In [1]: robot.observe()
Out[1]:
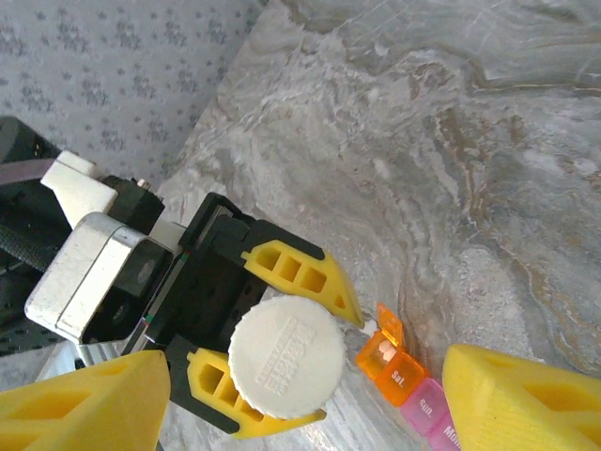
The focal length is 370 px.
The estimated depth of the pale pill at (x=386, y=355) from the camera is 0.335 m.
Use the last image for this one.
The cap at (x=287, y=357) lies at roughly 0.124 m from the camera.
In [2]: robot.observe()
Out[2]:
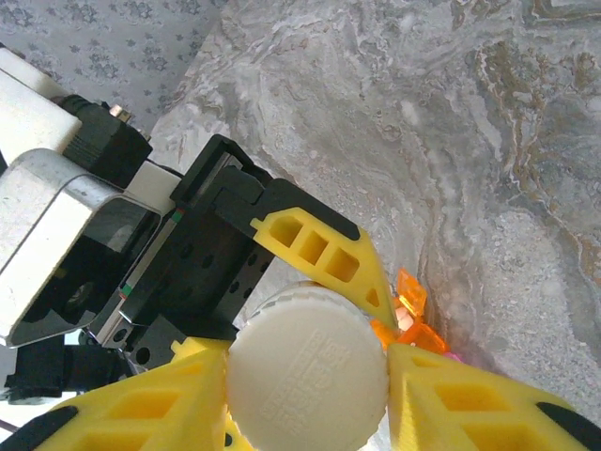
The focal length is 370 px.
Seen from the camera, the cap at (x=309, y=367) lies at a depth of 0.087 m.
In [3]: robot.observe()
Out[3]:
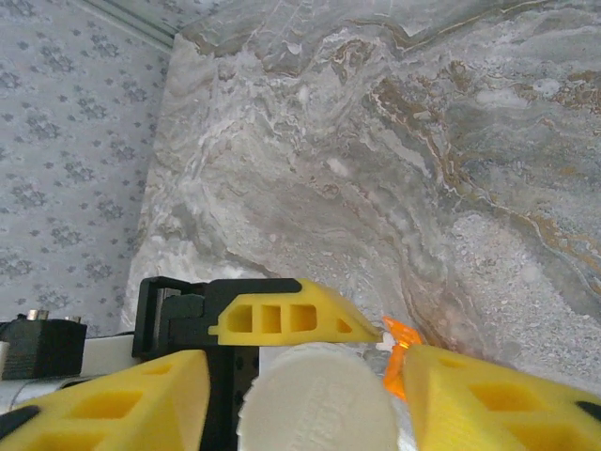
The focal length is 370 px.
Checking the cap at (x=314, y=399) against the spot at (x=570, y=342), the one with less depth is the cap at (x=314, y=399).
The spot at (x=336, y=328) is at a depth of 0.139 m.
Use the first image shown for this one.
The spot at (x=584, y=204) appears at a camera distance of 0.293 m.
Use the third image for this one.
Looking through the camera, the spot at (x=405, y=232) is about 0.322 m away.
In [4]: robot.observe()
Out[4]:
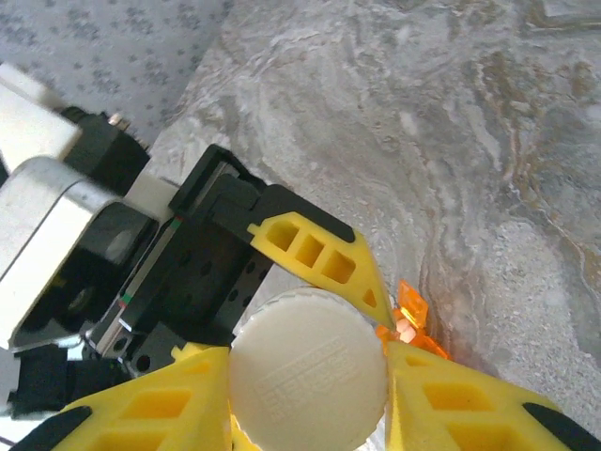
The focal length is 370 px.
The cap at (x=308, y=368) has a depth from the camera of 0.088 m.
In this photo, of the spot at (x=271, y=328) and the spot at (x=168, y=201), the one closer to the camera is the spot at (x=271, y=328).
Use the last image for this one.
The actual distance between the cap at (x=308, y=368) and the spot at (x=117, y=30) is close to 0.690 m.
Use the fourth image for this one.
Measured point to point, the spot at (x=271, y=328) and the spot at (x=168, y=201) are 0.085 m apart.
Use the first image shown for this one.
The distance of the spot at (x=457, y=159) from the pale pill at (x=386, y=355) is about 0.206 m.
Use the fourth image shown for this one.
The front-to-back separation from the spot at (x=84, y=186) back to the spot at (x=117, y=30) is 0.509 m.
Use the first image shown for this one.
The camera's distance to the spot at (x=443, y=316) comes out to 0.328 m.
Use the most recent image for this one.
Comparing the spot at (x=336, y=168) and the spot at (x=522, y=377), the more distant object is the spot at (x=336, y=168).
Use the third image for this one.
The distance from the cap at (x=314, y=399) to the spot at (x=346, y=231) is 0.277 m.
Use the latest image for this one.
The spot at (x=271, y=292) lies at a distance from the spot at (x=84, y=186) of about 0.333 m.
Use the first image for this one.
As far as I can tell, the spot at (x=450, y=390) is 0.091 m from the camera.
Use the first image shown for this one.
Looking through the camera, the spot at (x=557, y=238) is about 0.295 m away.
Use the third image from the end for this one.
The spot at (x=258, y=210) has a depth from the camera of 0.136 m.
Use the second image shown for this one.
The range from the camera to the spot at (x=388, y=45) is 0.399 m.
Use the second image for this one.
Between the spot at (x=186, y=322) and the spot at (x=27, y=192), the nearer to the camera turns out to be the spot at (x=27, y=192).
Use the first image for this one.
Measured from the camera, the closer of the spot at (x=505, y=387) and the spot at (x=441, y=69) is the spot at (x=505, y=387).
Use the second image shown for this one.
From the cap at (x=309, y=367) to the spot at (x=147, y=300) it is 0.078 m.
